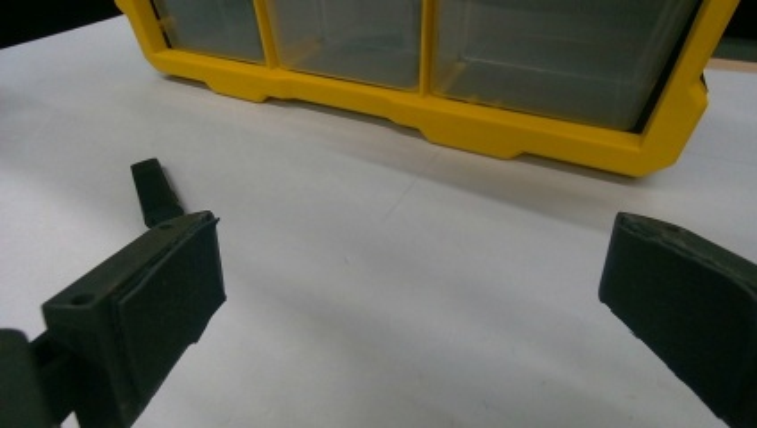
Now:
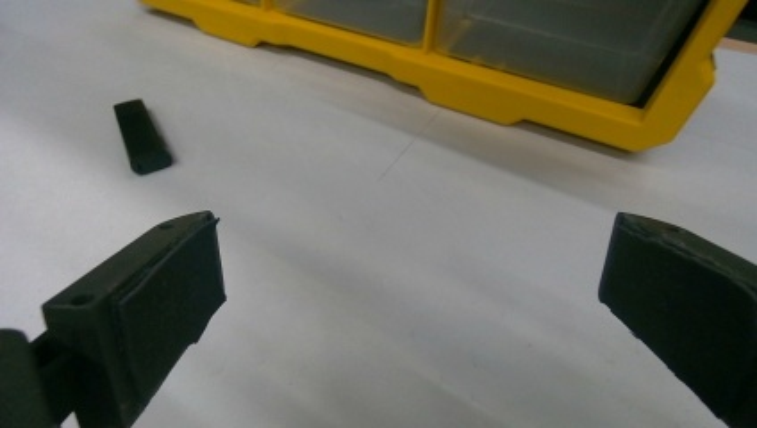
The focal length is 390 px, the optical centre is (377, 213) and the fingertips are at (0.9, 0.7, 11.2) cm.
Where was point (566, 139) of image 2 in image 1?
[569, 169]
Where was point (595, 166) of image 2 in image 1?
[600, 194]
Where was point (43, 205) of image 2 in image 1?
[63, 263]
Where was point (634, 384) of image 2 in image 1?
[660, 420]
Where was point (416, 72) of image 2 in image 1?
[415, 114]
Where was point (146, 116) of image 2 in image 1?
[160, 173]
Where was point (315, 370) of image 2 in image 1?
[321, 417]
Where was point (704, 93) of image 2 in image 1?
[699, 115]
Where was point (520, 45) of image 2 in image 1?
[514, 82]
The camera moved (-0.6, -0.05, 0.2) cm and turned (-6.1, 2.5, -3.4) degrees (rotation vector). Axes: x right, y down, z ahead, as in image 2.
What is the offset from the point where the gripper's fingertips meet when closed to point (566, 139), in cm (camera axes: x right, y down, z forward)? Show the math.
Same point in image 1: (569, 169)
Lens distortion: small, but the parallax is too slight for a reliable depth
Depth by eye ~ 21.6 cm
Right of the camera = (x - centre x) * depth / focal length = (566 - 377) * 21.6 / 390 = 10.5 cm
Down from the camera = (y - centre y) * depth / focal length = (139 - 213) * 21.6 / 390 = -4.1 cm
Offset = (right, down, depth) - fingertips = (10.5, -4.1, 21.6) - (0.9, 0.7, 11.2) = (9.6, -4.8, 10.4) cm
Would closing now pinch that exact spot? no
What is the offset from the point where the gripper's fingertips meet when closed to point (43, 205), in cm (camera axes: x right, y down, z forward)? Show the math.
Same point in image 1: (63, 263)
Lens distortion: small
Corrected for the turn = (63, 263) rotated by (6.1, -2.5, 3.4) degrees = (35, 203)
Shift in x = 35 - 43 = -8 px, too small to triangulate
Depth by eye ~ 17.0 cm
Right of the camera ~ -14.8 cm
Down from the camera ~ -0.3 cm
Offset = (right, down, depth) - fingertips = (-14.8, -0.3, 17.0) - (0.9, 0.7, 11.2) = (-15.7, -1.0, 5.8) cm
Would closing now pinch that exact spot? no
